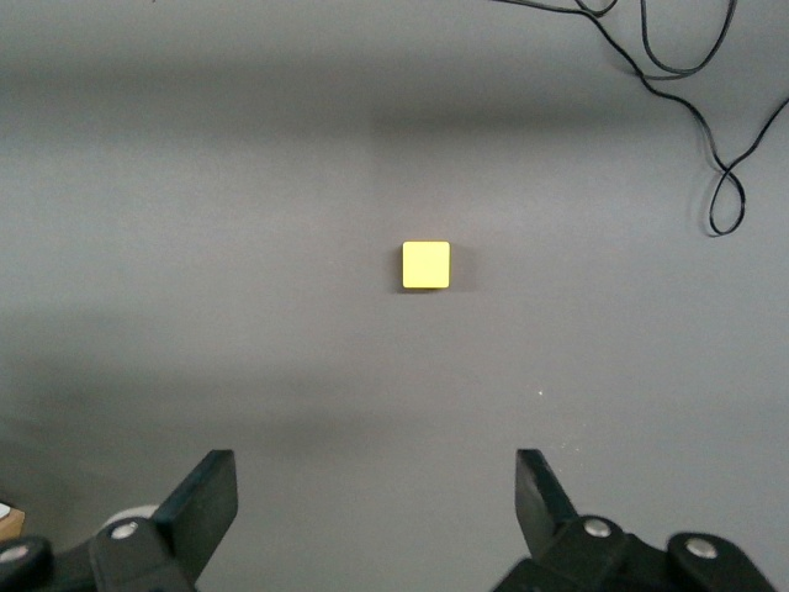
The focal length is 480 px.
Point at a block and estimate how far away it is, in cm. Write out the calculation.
Position in the image: (425, 264)
Edge pixels: (402, 265), (450, 265)
Apparent span = 450 - 402 = 48 px
Real span: about 5.2 cm
Distance = focal length * real span / apparent span = 480 * 5.2 / 48 = 52.0 cm
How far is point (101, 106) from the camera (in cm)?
56.5
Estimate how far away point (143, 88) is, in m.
0.56
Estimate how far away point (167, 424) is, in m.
0.61
